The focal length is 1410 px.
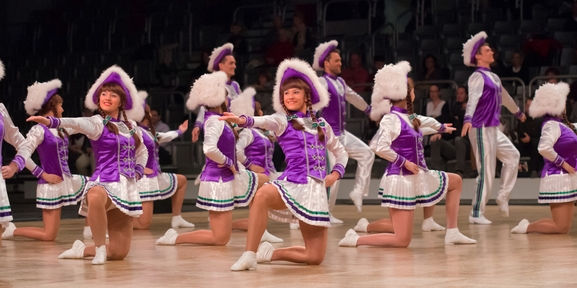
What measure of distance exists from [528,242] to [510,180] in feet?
10.6

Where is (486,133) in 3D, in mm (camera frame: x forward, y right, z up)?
(13445, 1883, 99)

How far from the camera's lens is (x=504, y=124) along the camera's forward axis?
61.5 feet

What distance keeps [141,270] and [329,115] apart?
5608 mm

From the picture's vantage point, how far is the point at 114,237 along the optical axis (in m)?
9.02

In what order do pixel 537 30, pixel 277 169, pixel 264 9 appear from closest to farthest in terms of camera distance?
pixel 277 169 → pixel 537 30 → pixel 264 9

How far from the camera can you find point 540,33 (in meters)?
21.5

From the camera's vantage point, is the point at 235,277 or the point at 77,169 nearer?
the point at 235,277

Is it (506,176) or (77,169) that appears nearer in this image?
(506,176)

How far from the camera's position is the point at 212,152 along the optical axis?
10.4m

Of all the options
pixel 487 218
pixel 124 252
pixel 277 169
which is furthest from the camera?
pixel 277 169

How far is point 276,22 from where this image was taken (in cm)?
2503

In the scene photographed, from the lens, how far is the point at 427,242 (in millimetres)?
10734

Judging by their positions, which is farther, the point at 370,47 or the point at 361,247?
the point at 370,47

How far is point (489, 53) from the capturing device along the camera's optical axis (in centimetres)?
1369

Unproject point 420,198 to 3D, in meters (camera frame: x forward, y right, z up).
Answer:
(10.01, 0.94, -0.38)

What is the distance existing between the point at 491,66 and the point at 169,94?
20.4ft

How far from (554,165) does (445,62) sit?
36.3 feet

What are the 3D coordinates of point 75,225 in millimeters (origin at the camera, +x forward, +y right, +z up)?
(14891, -2244, -860)

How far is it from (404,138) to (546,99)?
6.70 feet

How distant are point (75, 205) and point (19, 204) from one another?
0.83 meters

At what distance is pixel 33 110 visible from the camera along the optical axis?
37.3 ft

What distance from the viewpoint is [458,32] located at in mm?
23453
